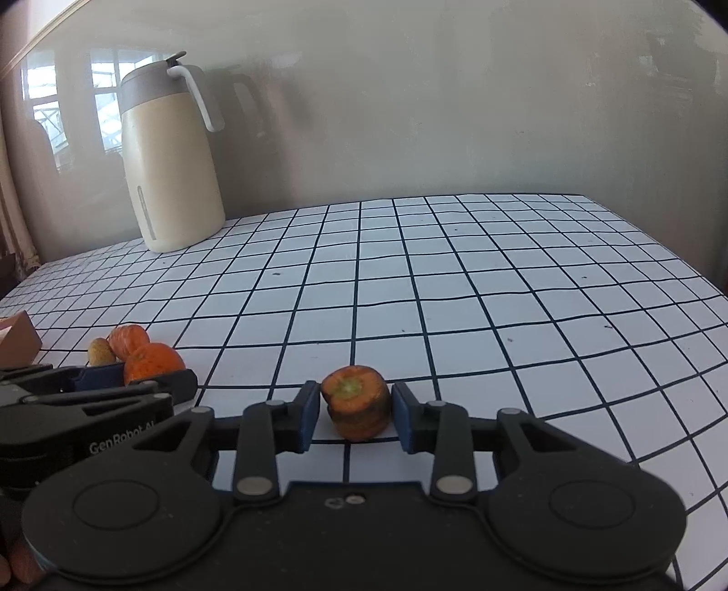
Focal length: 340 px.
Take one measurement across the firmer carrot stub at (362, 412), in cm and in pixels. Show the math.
Actual size ≈ 3.4 cm
Edges: (346, 366), (371, 438)
Size in pixels = √((371 - 346)² + (438 - 366)²) = 76 px
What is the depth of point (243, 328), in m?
0.252
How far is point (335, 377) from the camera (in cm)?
14.6
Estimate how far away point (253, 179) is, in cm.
50.8
